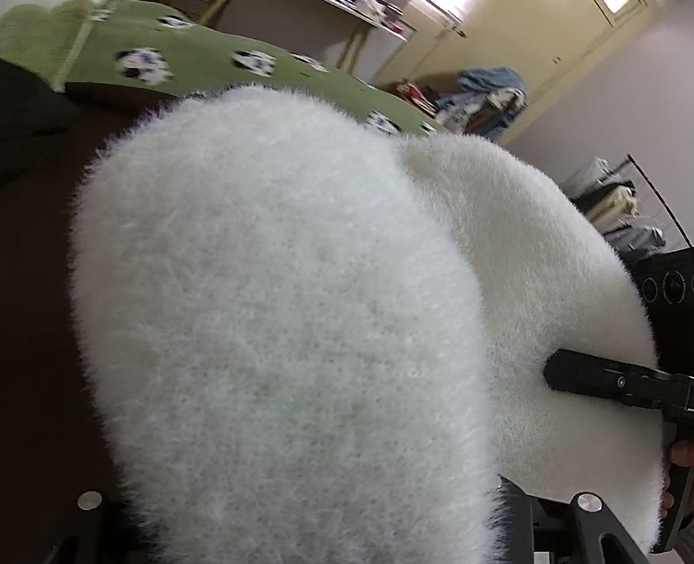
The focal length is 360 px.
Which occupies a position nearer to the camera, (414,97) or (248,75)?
(248,75)

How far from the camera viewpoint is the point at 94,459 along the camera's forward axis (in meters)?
0.268

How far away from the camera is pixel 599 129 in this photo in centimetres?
181.4

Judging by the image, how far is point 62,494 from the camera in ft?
0.727

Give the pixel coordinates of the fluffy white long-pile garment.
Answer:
(288, 357)

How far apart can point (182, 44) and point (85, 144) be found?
29.7cm

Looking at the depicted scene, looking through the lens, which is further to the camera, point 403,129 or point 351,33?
point 351,33

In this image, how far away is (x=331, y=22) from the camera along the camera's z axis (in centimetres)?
155.6

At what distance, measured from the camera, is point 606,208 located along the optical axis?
121.3cm

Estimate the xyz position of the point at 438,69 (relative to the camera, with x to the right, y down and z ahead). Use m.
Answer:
(0.579, -1.363, 1.906)

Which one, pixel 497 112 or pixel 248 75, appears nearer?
pixel 248 75

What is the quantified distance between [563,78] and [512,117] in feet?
2.338

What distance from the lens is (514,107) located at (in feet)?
5.544

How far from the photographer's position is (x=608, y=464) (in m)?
0.114

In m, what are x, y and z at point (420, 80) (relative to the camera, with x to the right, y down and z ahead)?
(0.474, -1.304, 1.986)

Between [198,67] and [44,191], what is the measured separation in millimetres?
382

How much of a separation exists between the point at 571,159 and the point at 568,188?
87.6 cm

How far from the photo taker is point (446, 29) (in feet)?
5.464
